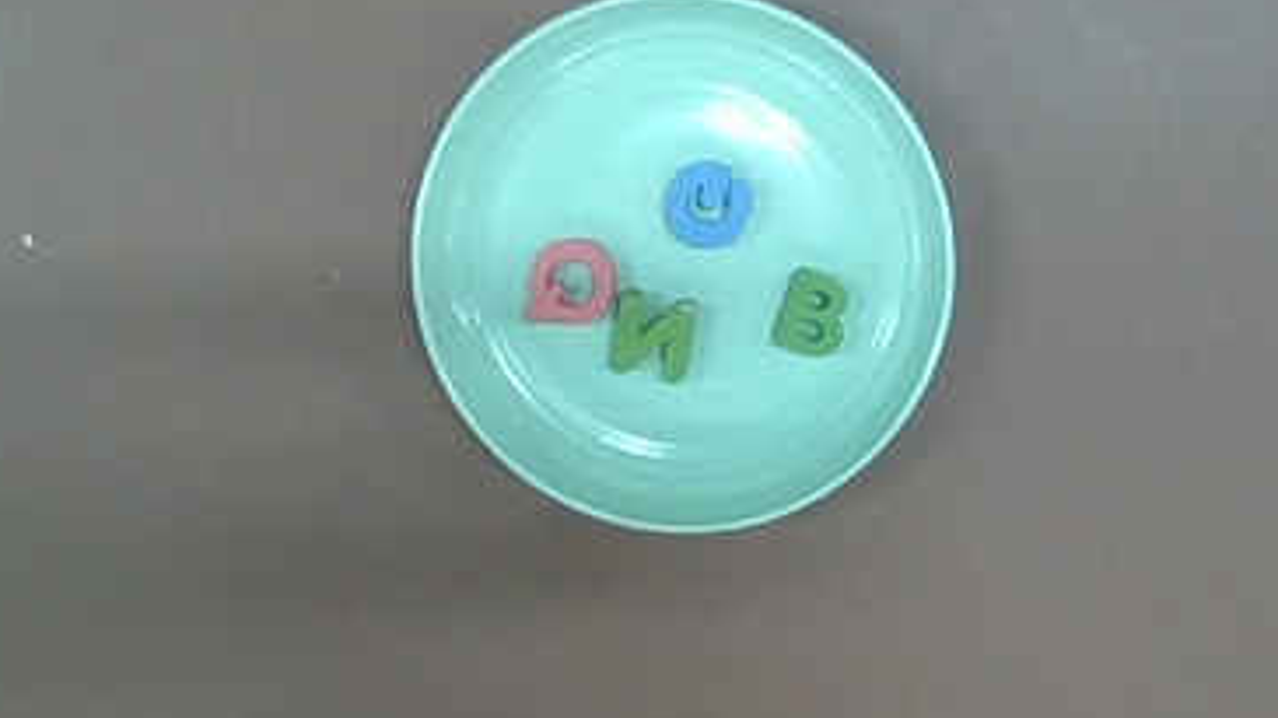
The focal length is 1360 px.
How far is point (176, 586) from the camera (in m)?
0.551
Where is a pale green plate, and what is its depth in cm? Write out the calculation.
Position in the image: (691, 131)
Endpoints: (561, 17), (803, 503)
Size in pixels = sqrt((803 - 561)**2 + (503 - 17)**2) = 543 px
Physical size ~ 19.8 cm
Distance = focal length * physical size / size in pixels = 1360 * 19.8 / 543 = 49.6 cm
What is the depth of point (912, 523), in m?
0.540
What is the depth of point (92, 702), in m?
0.563
